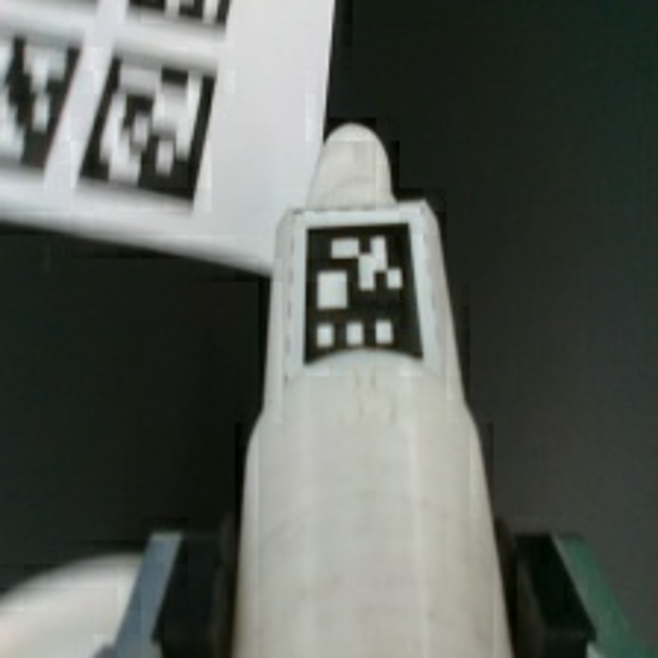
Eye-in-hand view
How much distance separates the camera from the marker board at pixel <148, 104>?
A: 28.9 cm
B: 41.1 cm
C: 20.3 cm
C
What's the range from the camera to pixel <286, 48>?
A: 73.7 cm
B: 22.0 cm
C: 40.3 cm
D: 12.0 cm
B
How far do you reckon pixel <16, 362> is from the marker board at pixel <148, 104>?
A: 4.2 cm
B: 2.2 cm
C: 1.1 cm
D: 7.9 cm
D
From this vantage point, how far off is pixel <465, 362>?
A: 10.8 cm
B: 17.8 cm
B
